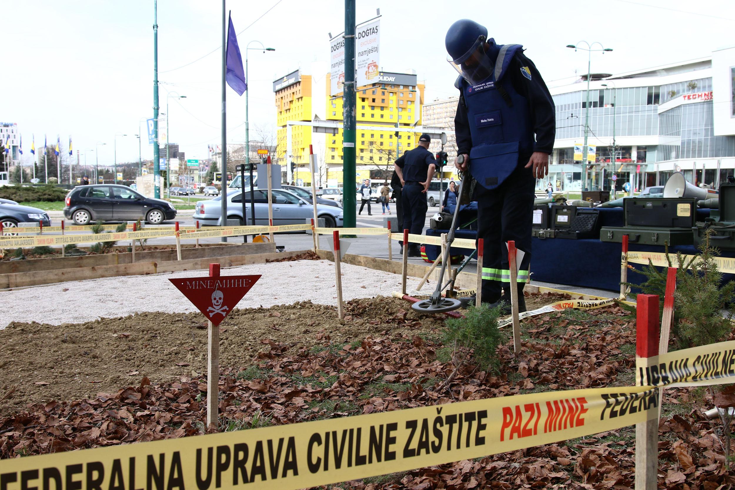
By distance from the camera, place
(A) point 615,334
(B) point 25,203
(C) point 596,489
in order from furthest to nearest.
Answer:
(B) point 25,203 > (A) point 615,334 > (C) point 596,489

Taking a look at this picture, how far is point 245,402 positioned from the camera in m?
3.58

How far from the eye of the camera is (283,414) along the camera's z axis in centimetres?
339

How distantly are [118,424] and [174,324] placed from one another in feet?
7.68

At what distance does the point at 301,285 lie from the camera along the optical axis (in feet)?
26.9

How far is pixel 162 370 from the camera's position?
4.29m

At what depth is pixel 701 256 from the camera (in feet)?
12.6

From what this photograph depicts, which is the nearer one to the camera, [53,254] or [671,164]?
[53,254]

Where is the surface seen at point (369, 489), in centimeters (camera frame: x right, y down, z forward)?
(1, 108, 259)

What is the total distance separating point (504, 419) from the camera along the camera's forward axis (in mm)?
1790

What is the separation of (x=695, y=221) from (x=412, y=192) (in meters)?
4.66

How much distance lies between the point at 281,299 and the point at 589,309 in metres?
3.50

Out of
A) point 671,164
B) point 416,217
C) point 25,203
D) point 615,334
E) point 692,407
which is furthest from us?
point 671,164

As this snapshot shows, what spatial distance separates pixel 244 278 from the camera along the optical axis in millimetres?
2766

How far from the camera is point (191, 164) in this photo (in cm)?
7844

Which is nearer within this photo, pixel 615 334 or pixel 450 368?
pixel 450 368

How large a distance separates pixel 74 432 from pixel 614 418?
9.14 ft

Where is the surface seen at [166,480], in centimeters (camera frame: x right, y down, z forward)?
(-49, 57, 143)

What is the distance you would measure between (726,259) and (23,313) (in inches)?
283

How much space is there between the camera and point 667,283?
288 centimetres

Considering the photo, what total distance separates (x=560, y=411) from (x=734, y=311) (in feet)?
7.79

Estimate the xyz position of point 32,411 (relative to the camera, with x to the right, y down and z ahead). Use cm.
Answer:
(-200, 100, 350)

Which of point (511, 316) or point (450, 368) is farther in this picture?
point (511, 316)
